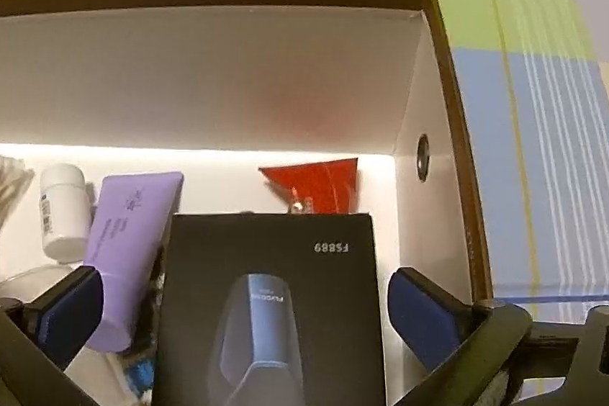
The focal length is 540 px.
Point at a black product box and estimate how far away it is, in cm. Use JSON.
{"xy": [268, 325], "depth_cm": 17.8}
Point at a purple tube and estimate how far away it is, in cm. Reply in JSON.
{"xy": [137, 205], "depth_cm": 26.5}
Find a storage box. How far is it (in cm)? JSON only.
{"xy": [209, 81], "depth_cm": 25.6}
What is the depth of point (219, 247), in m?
0.199
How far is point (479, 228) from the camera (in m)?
0.142
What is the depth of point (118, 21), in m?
0.229
